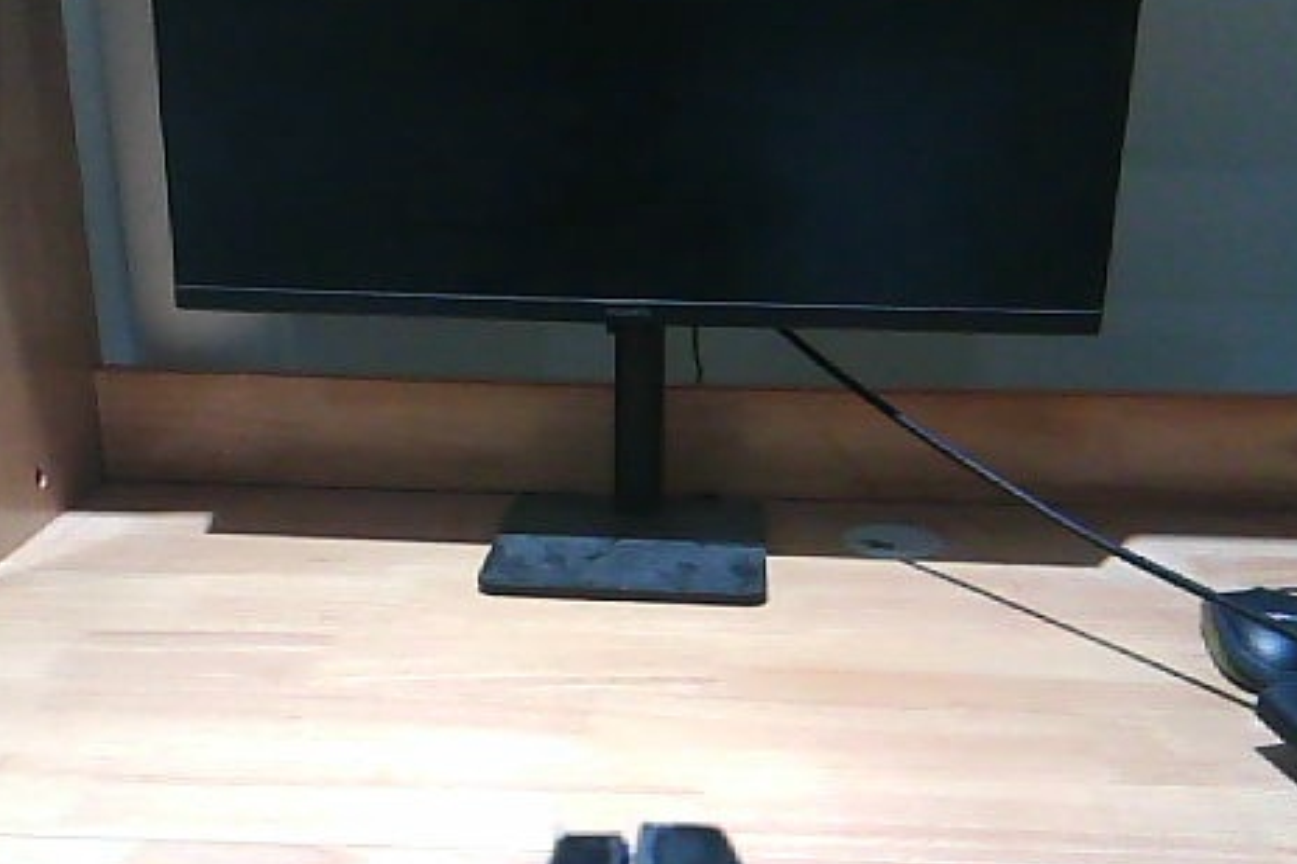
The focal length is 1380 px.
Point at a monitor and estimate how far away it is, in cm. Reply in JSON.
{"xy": [638, 127], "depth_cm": 81.6}
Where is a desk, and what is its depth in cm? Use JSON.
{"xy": [585, 717], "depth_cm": 67.5}
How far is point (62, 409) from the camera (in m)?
0.94
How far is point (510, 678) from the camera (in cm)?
71.4
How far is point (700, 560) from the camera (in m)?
0.86
